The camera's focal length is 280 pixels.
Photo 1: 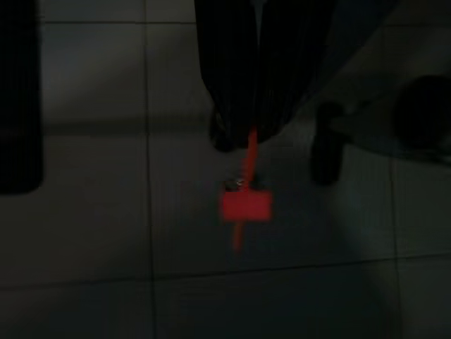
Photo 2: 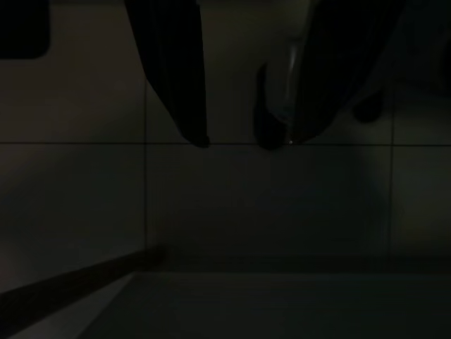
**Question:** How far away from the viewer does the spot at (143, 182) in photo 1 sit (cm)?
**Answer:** 64.8 centimetres

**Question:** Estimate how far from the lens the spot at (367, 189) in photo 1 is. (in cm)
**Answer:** 67.8 centimetres

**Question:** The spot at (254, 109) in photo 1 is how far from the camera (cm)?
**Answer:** 8.4 centimetres

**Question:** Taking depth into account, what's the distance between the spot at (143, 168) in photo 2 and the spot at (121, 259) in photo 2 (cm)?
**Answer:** 22.5 centimetres

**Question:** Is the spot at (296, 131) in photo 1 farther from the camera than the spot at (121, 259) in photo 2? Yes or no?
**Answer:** yes

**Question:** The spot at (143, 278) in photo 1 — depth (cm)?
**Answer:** 65.2 centimetres

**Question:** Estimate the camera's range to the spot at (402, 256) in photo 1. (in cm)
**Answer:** 70.3 centimetres

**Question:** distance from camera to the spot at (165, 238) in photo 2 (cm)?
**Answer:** 68.3 centimetres

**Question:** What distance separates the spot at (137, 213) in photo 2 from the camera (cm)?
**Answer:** 67.9 centimetres

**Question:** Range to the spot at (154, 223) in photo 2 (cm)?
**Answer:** 68.1 centimetres

